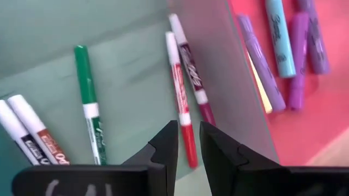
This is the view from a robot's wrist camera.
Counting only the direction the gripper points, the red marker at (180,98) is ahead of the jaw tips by 6 centimetres.
